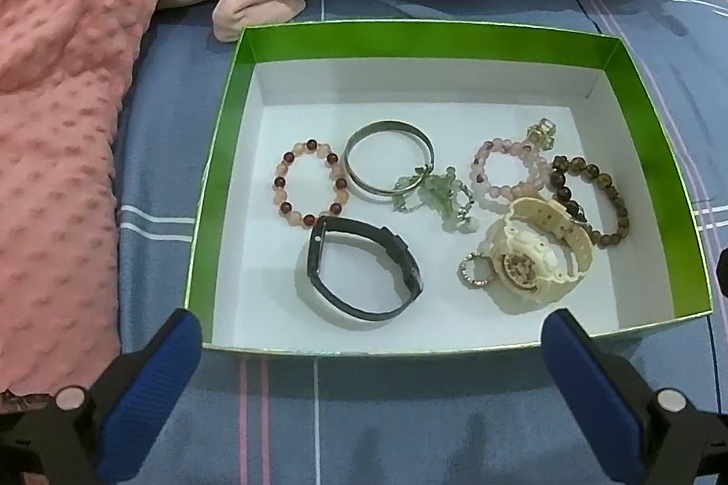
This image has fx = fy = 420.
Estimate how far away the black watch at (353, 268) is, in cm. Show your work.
True size: about 6.9 cm
Endpoints: (307, 256), (422, 287)
Apparent size = sqrt((422 - 307)^2 + (287 - 256)^2) = 119 px
Distance = focal length * true size / apparent size = 420 * 6.9 / 119 = 24.4 cm
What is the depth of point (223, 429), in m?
0.213
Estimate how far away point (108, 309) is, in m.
0.220
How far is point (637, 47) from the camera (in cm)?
35.1
